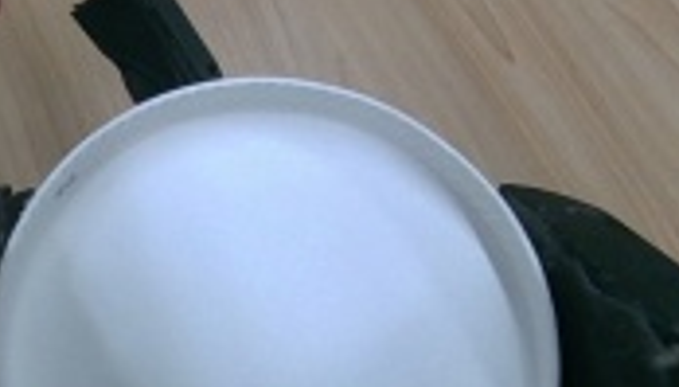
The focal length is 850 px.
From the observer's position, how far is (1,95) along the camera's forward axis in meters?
0.294

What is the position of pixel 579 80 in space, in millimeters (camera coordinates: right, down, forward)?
(84, -41, 327)

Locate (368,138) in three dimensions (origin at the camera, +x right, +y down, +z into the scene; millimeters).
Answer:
(3, -6, 90)

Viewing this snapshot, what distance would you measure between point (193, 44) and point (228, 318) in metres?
0.131

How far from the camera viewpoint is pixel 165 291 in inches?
3.22

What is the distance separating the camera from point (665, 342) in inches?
2.96

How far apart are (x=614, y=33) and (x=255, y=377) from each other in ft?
0.951

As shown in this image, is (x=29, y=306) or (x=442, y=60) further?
(x=442, y=60)

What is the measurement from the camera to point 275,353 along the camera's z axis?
0.081 m

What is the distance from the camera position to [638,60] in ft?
1.094

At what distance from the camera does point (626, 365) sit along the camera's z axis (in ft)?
0.258

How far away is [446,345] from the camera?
0.084 m

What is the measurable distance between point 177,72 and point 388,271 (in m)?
0.130

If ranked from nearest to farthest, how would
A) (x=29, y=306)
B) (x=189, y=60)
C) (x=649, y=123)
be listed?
1. (x=29, y=306)
2. (x=189, y=60)
3. (x=649, y=123)

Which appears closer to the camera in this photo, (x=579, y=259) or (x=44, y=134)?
(x=579, y=259)

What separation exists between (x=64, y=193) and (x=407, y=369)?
3.8 centimetres

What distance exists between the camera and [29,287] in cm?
7.9

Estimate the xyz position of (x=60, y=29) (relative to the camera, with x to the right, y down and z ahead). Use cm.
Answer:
(-10.6, -6.2, 30.9)

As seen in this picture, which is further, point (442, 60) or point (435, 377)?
point (442, 60)

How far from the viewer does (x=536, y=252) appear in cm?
9.2

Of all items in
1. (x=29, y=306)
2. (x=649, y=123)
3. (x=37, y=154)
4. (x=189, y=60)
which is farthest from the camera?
(x=649, y=123)
